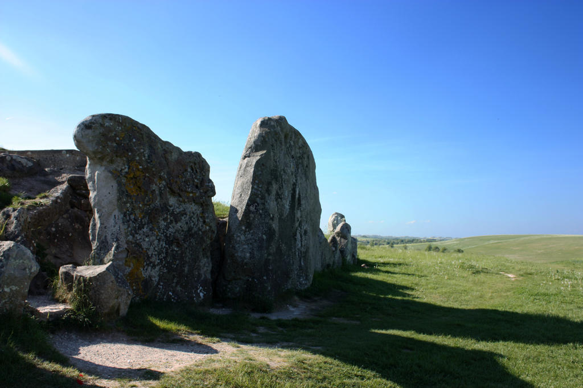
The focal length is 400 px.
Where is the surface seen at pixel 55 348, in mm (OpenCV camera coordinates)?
(-3245, 2122, 5453)

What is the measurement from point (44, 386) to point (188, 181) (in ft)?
20.3

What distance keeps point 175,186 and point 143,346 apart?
13.8ft

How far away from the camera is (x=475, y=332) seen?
9.00 metres

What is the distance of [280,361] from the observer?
6.13 m

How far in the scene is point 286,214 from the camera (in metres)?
12.4

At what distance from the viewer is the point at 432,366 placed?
6539 millimetres

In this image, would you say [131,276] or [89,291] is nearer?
[89,291]

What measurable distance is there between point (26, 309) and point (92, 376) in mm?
1959

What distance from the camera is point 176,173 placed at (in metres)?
9.80

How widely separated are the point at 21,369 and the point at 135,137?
556 centimetres

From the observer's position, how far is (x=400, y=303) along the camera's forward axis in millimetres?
12406

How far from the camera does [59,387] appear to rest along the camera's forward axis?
14.3 feet

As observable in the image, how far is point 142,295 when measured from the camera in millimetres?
8484

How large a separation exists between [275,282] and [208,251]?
7.55 ft

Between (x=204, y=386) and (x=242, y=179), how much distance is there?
7.06 metres

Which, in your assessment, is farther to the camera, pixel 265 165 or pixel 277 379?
pixel 265 165

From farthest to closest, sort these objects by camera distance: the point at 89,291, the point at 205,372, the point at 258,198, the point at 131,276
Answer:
the point at 258,198
the point at 131,276
the point at 89,291
the point at 205,372

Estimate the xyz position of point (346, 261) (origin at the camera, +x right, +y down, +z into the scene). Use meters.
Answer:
(2.82, 3.44, 20.33)

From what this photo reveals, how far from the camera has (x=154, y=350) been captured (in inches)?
246

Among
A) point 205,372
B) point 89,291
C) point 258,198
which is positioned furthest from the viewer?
point 258,198

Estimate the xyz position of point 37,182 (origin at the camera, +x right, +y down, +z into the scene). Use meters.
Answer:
(-8.72, -0.39, 13.60)
